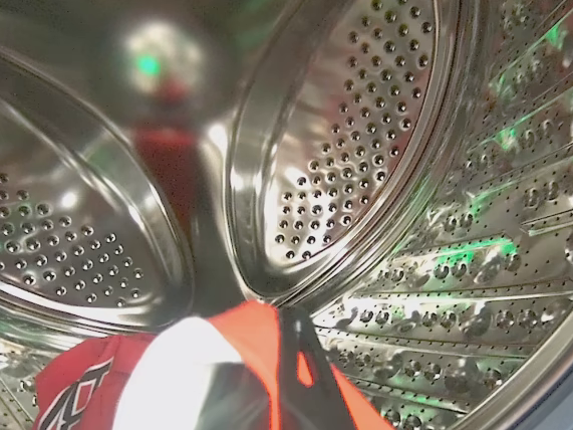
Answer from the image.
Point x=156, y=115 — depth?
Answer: about 349mm
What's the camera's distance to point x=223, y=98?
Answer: about 354mm
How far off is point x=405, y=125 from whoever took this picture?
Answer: about 403mm
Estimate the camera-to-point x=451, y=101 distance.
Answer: about 400mm
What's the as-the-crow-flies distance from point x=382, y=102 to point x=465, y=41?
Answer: about 72mm
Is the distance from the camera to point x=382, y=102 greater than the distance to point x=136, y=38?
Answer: yes
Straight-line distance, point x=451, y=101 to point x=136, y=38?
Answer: about 242mm
